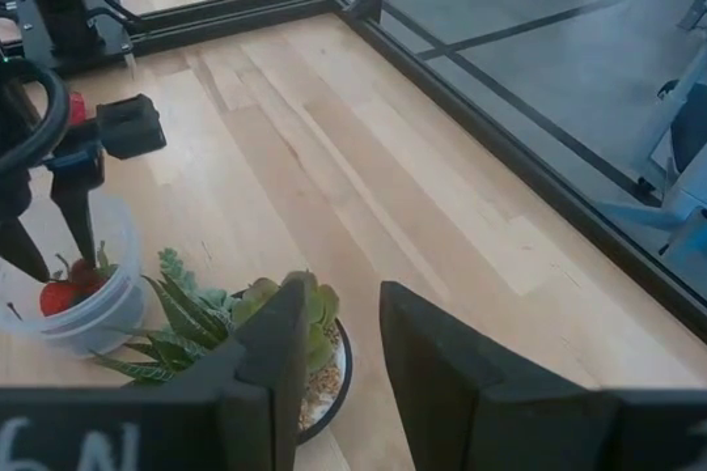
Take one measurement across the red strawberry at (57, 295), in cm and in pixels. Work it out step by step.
Real size ≈ 2.9 cm
Opposite edges: (39, 302), (78, 289)
Size in pixels = √((78 - 39)² + (302 - 289)²) = 41 px
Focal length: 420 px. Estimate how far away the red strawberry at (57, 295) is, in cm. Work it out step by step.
Depth = focal length · real size / size in pixels = 420 · 2.9 / 41 = 29.7 cm
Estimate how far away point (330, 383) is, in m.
0.245
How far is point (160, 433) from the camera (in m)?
0.035
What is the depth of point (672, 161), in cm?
111.7
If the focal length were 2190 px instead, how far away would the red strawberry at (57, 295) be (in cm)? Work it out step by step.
Depth = focal length · real size / size in pixels = 2190 · 2.9 / 41 = 154.9 cm
